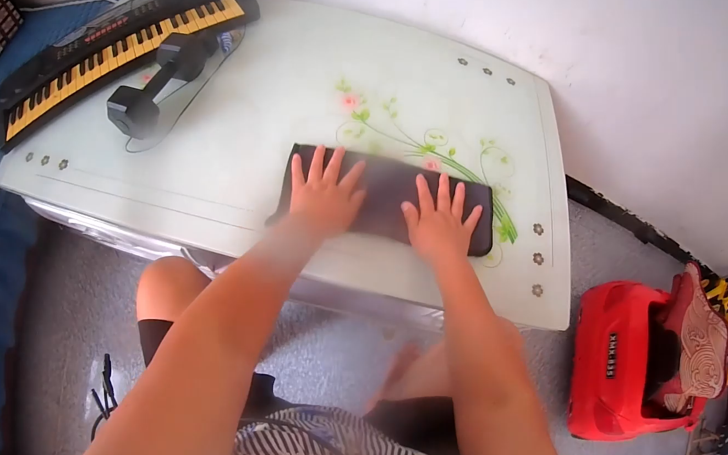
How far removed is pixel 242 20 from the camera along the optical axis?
662 mm

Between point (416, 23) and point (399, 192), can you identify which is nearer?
point (399, 192)

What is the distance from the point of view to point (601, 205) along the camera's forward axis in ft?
4.49

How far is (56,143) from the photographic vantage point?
0.49m

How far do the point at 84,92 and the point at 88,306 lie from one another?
0.66 m

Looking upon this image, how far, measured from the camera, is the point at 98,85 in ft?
1.74

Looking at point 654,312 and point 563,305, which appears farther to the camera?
point 654,312

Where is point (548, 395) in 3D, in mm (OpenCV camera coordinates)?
(708, 624, 1034)

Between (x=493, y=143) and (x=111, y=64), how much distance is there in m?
0.88

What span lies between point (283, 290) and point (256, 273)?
0.04 meters

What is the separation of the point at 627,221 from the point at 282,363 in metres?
1.67

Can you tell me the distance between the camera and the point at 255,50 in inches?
26.04

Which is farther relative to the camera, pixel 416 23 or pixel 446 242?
pixel 416 23

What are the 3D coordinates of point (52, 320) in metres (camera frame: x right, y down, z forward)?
(-1.024, 0.286, 0.722)

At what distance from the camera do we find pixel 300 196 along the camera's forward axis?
51.6 centimetres

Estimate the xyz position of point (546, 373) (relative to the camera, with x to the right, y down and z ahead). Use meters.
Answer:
(0.694, 0.535, 1.055)

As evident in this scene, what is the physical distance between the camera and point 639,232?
4.476 feet

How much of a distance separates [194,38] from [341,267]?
55.0 cm

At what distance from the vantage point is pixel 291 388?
846 mm

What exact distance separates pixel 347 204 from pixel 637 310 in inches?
39.49

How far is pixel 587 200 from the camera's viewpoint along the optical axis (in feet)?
4.52
